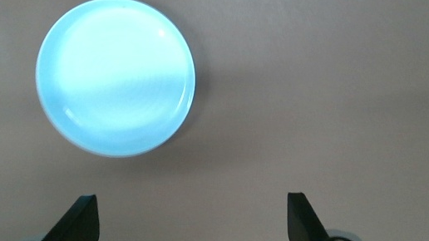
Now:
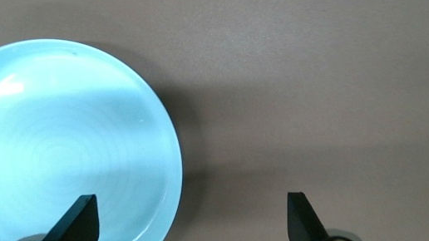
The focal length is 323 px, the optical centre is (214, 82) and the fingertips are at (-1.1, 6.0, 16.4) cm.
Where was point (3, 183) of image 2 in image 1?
[84, 90]
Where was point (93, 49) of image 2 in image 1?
[142, 4]
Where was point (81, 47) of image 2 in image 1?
[135, 4]
